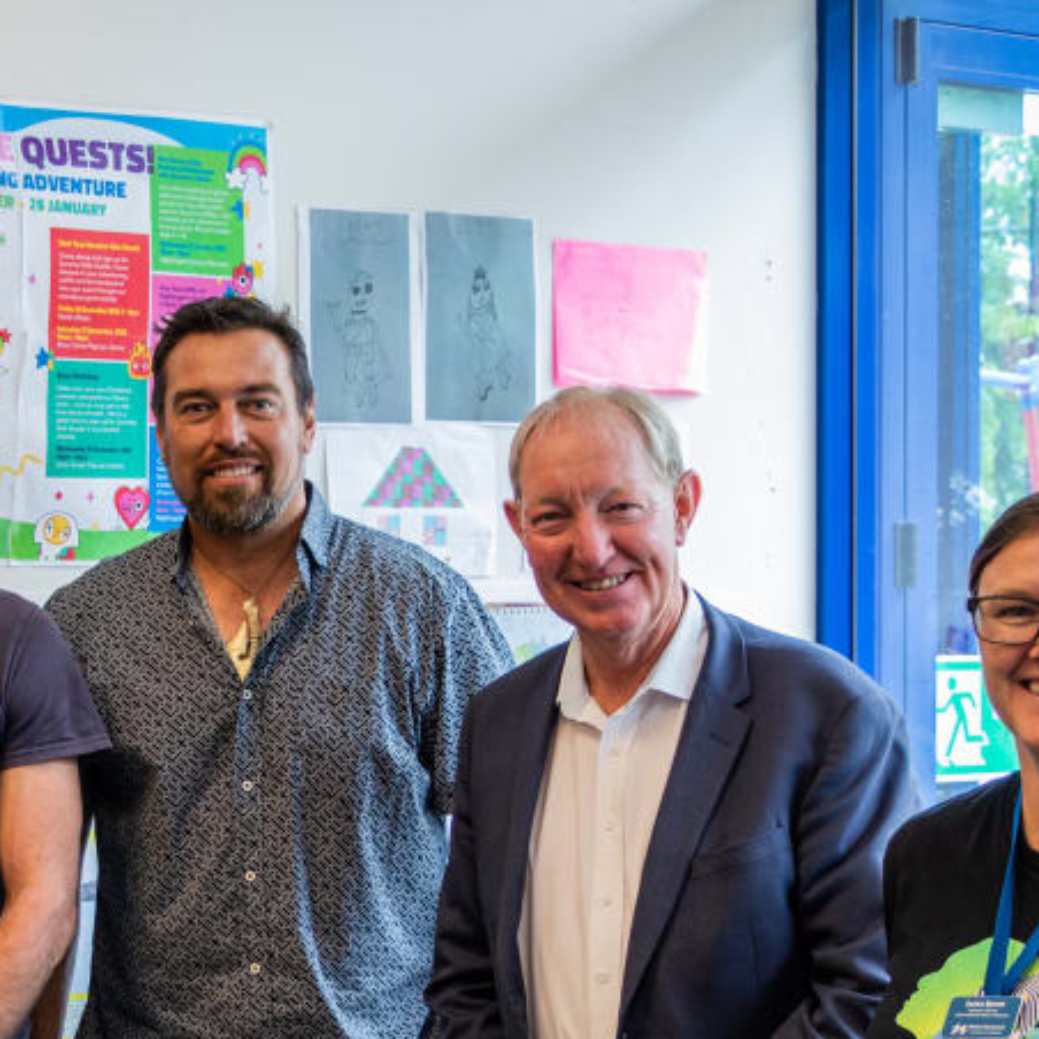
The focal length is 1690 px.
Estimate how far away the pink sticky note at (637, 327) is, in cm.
290.0
